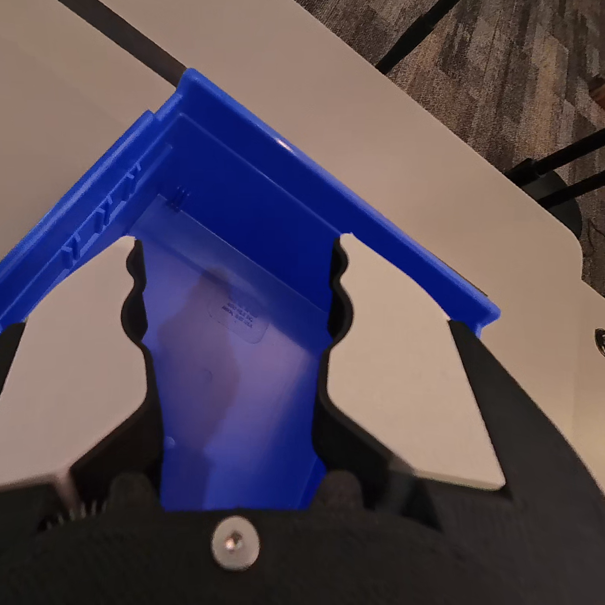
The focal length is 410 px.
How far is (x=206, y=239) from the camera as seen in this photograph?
0.889 feet

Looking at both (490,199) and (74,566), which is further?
(490,199)

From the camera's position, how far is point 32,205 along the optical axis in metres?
0.220

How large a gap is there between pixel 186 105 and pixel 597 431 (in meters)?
0.525

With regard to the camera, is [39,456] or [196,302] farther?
[196,302]

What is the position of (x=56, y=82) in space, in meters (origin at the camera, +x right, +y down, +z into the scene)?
(-0.168, -0.150, 0.239)

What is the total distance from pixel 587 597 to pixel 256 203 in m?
0.210

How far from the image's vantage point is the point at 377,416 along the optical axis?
7.6 cm

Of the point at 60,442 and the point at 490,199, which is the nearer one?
the point at 60,442

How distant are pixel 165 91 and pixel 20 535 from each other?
305 mm

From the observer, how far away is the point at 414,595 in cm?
5.2

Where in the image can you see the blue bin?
(119,193)

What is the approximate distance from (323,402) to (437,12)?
2.685 feet

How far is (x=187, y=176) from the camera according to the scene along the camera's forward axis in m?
0.235

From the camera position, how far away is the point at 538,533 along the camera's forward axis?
0.064 meters

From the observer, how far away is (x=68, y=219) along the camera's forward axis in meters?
0.146

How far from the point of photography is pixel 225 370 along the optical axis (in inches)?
10.27

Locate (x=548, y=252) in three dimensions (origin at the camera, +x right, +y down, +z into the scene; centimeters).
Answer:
(25.6, -5.8, 47.9)
